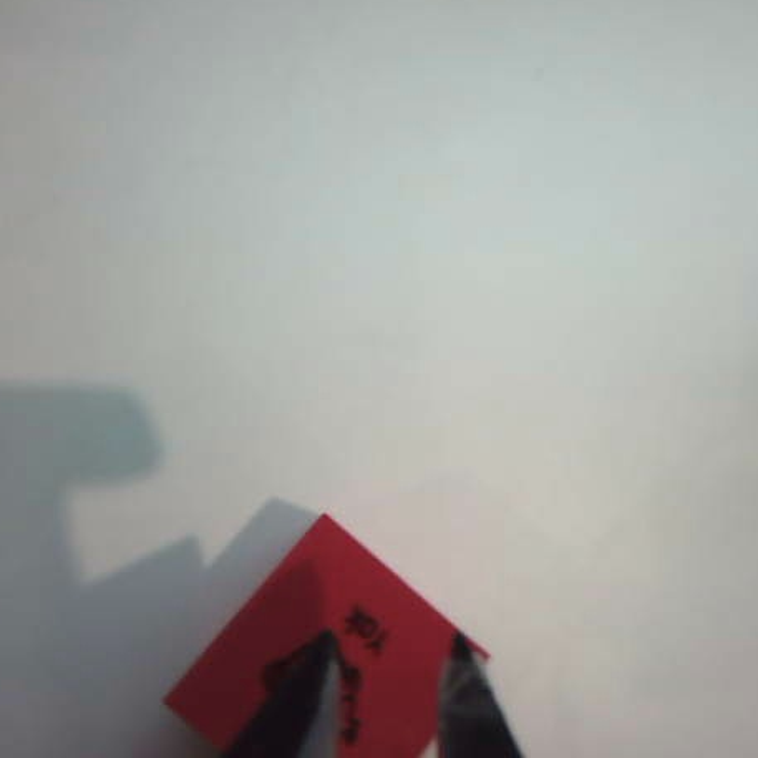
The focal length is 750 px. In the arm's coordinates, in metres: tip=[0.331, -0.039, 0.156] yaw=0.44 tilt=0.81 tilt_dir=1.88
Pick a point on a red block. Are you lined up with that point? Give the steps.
Red block: at (315, 583)
Going straight down, the gripper lands at: (372, 632)
Gap right in the picture ≈ -0.013 m
Gap up in the picture ≈ 0.010 m
Picture right, in the arm's axes = (cos(yaw), sin(yaw)) = (cos(0.44), sin(0.44)) = (0.905, 0.426)
Picture up, in the arm's axes = (-sin(yaw), cos(yaw)) = (-0.426, 0.905)
Move = gap right × picture right + gap up × picture up = -0.013 × (0.905, 0.426) + 0.010 × (-0.426, 0.905) = (-0.016, 0.004) m
Target = tip + move = (0.331, -0.039) + (-0.016, 0.004) = (0.315, -0.035) m
Distance to move = √((-0.016)² + 0.004²) = 0.016 m
Lined up (within 0.02 m)? 0.016 < 0.02, so yes
